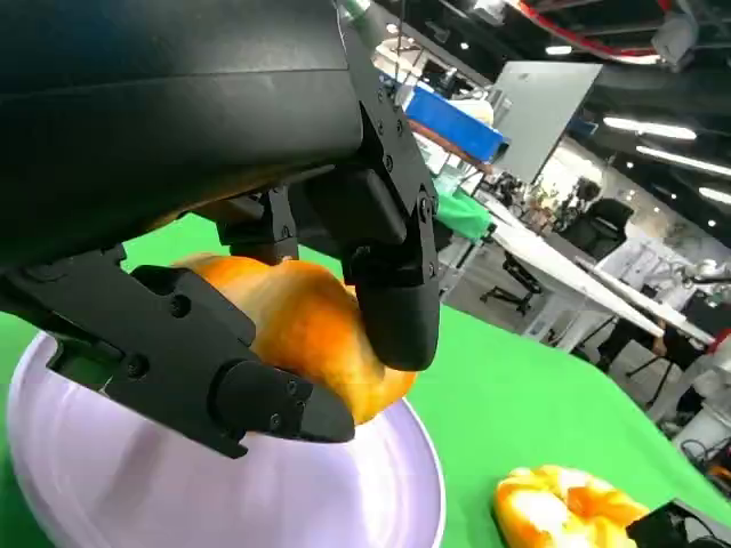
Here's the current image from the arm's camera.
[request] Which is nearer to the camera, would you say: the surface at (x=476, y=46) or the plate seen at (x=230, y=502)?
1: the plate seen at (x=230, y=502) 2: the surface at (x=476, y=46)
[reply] 1
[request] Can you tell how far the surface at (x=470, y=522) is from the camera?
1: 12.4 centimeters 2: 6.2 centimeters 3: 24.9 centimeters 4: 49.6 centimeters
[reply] 3
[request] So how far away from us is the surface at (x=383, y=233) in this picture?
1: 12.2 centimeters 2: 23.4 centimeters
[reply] 1
